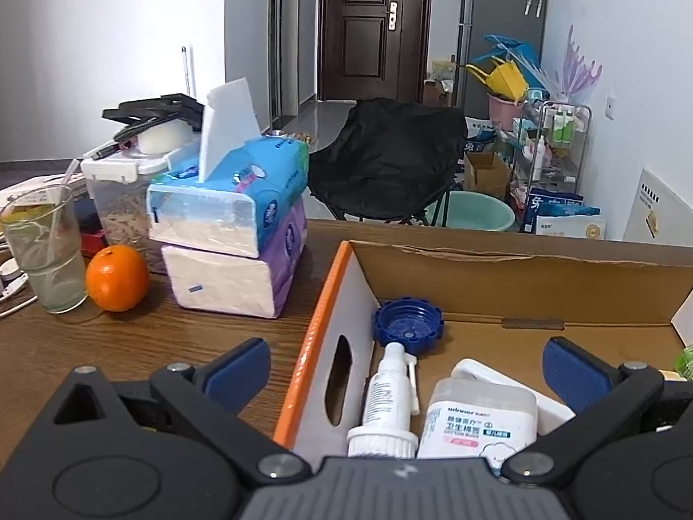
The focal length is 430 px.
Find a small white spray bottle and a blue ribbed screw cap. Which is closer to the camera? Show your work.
Small white spray bottle: at (389, 397), depth ≈ 24.8 cm
Blue ribbed screw cap: at (408, 318), depth ≈ 33.2 cm
Comparison: 24.8 < 33.2
Answer: small white spray bottle
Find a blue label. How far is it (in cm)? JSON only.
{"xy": [481, 420], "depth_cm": 21.8}
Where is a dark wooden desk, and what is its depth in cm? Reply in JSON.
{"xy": [67, 358], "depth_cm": 26.8}
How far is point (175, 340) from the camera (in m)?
0.312
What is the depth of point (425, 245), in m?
0.466
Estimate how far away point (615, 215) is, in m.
1.547
